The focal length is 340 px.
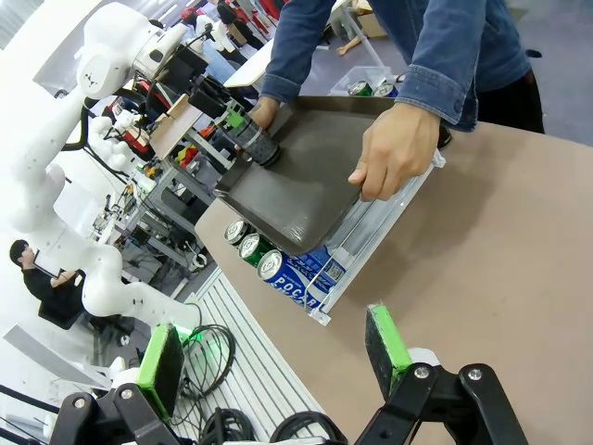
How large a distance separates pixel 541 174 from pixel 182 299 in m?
2.77

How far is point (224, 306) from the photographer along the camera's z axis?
1.02m

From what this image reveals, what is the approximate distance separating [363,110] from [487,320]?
0.41 metres

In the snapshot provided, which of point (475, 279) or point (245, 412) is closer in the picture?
point (475, 279)

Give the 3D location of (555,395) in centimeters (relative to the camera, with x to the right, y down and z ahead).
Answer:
(30.4, 19.4, 27.7)

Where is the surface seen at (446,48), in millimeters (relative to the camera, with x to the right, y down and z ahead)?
(203, -247, 382)

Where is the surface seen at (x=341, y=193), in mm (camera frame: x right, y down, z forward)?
(67, -56, 510)

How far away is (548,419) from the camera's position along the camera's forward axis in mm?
266

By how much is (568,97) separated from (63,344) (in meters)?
4.71

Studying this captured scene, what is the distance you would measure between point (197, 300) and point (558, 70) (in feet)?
8.09

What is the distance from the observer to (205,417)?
799mm

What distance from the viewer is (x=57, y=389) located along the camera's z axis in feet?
6.98

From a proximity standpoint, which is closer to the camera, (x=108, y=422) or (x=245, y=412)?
(x=108, y=422)

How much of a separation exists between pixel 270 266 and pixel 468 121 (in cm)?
43.3

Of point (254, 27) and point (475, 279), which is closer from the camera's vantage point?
point (475, 279)

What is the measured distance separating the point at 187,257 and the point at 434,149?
8.776 ft

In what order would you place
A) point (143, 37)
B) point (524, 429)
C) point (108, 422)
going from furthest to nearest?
point (143, 37)
point (524, 429)
point (108, 422)

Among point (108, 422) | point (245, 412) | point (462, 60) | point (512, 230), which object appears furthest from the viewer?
point (245, 412)

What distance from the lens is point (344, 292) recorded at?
582 millimetres

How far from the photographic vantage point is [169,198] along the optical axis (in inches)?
114.15

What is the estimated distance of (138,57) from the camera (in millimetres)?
487

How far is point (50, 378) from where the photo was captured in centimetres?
225.9

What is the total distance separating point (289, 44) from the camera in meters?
0.69
